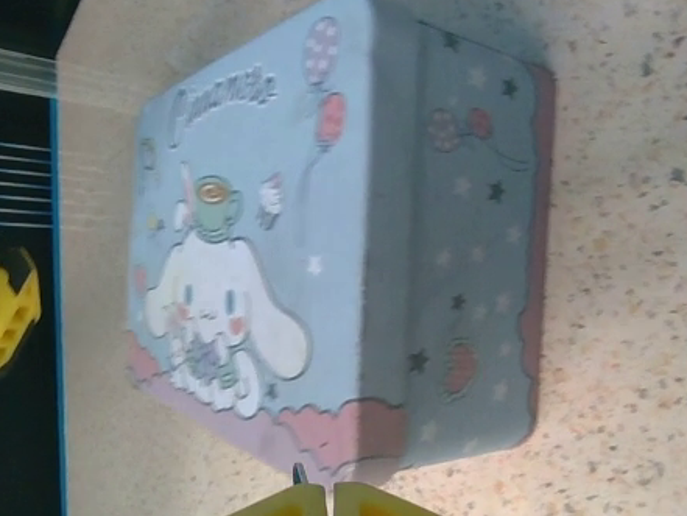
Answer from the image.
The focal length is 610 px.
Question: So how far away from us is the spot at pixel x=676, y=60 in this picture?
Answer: 6.4in

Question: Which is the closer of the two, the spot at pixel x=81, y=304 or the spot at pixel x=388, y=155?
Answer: the spot at pixel x=388, y=155

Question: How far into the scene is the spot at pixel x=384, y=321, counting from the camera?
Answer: 5.8in

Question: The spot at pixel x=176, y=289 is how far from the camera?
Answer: 9.1in

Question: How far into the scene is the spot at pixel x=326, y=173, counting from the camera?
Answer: 6.1in

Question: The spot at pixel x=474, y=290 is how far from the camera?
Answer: 6.6in

